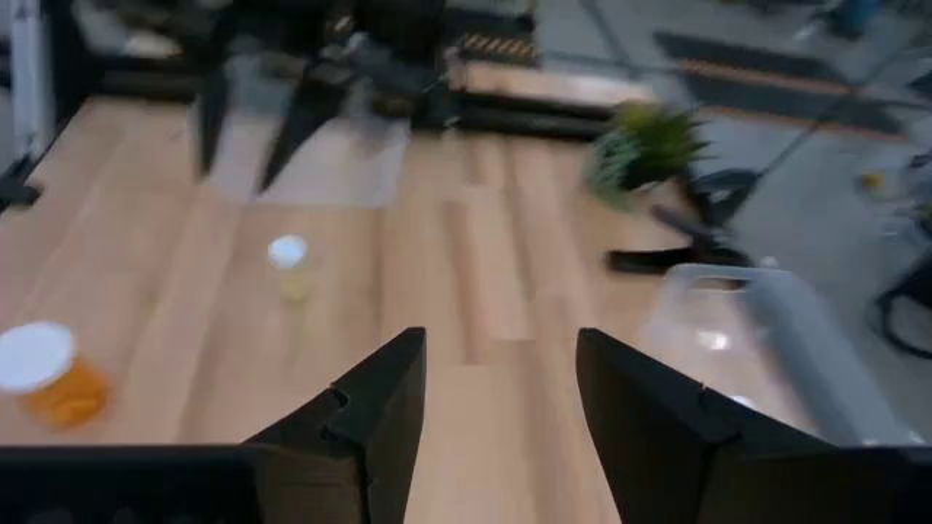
1. Measured horizontally, which side edge of the photo is a shorter distance from the small bottle near (289, 246): right or left? Format: JSON
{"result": "left"}
2. Turn the picture upside down. Is the small bottle near (289, 246) now to the right or left of the white cap near (37, 344)? Format: JSON
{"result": "left"}
3. From the camera's view, which way should the gripper move to reach the white cap near (37, 344): right or left? Format: JSON
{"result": "left"}
